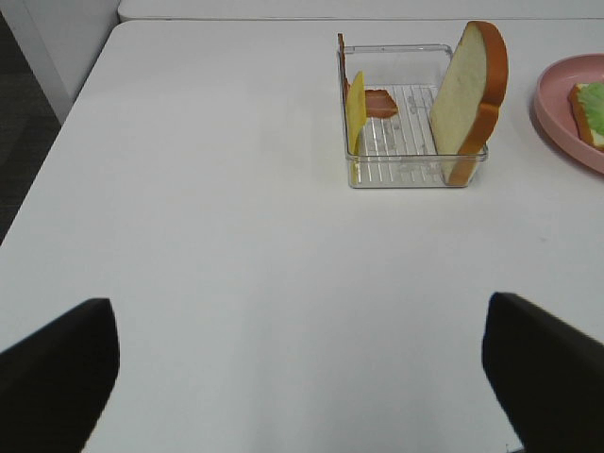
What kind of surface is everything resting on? A plain white tabletop
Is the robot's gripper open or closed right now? The gripper is open, with its two dark fingers spread wide apart.
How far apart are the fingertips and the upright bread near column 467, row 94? ~372 mm.
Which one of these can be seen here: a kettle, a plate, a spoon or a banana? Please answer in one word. Plate
